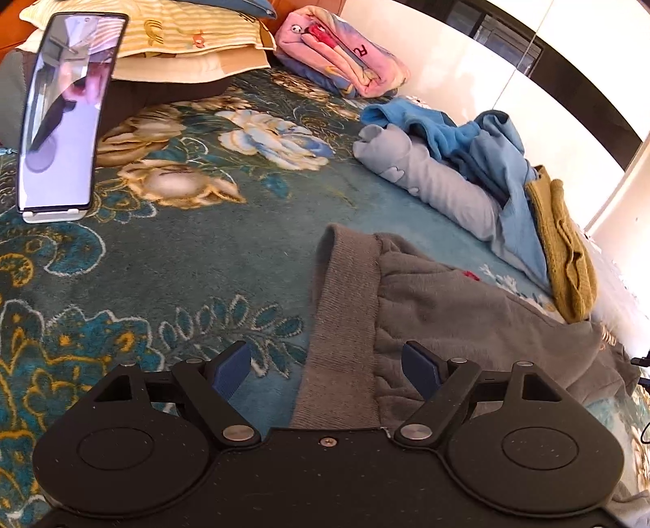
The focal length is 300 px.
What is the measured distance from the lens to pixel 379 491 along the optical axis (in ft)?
0.142

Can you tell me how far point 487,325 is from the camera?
250 mm

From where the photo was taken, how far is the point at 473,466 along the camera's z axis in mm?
46

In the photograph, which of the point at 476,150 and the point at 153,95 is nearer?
the point at 153,95

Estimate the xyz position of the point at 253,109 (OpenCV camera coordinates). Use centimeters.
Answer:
(-13.7, -28.8, 47.6)

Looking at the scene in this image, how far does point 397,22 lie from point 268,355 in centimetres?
181.4

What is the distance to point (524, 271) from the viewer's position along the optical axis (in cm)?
43.7

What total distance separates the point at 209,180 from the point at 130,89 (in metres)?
0.184

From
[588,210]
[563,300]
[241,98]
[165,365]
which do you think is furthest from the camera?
[588,210]

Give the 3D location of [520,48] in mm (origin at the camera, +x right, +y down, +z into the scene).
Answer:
(2725, -3185, 2802)

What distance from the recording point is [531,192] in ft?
1.329

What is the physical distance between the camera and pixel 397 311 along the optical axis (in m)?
0.217

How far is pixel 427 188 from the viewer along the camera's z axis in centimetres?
42.5

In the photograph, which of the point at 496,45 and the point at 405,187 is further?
the point at 496,45

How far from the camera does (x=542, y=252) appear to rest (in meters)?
0.415

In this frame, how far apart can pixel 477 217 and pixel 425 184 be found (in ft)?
0.323

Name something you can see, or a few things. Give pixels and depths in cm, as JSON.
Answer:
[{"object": "flowered blanket", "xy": [183, 260], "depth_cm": 20.3}, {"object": "grey sweatshirt", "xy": [447, 309], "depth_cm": 23.2}]

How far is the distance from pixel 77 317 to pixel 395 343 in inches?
8.06
